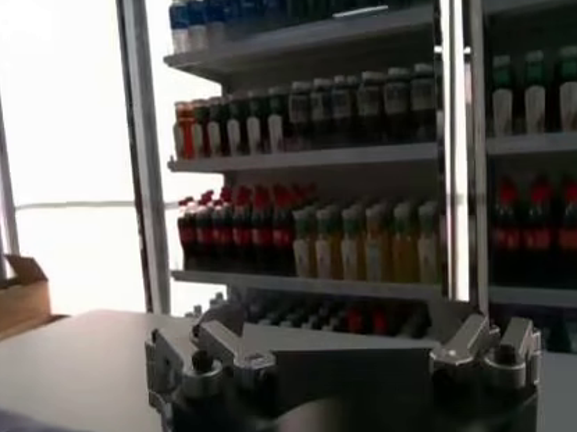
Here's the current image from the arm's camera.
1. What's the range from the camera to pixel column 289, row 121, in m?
Roughly 1.342 metres from the viewpoint.
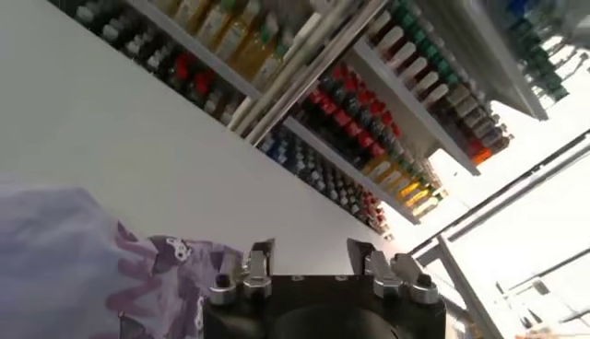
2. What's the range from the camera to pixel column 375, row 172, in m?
Roughly 1.302 metres from the viewpoint.
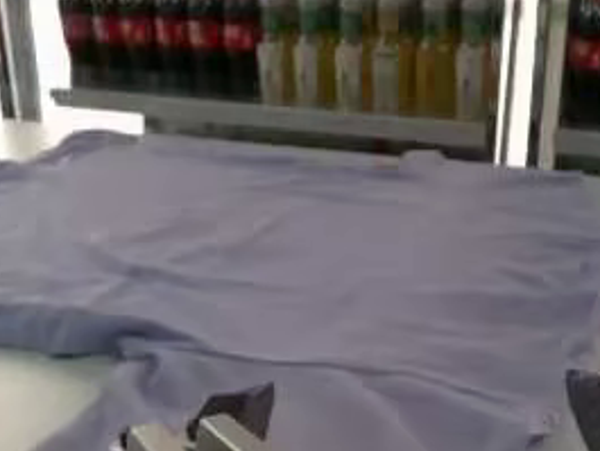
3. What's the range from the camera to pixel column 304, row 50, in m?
Roughly 0.833 metres from the viewpoint.
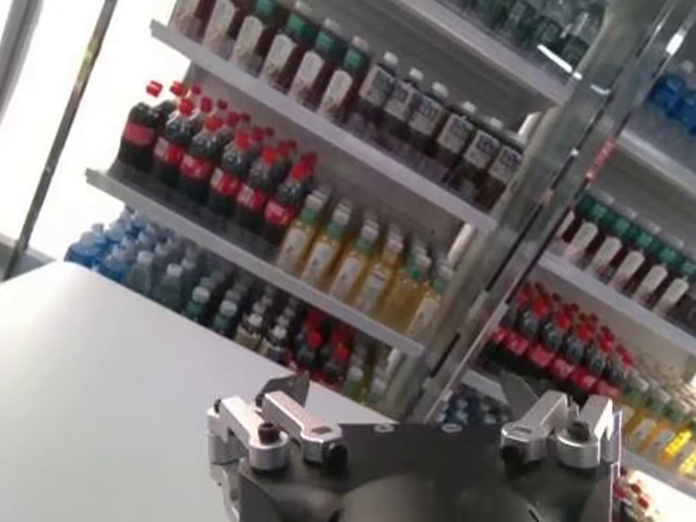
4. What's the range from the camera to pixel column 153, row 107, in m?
Roughly 1.088 metres from the viewpoint.
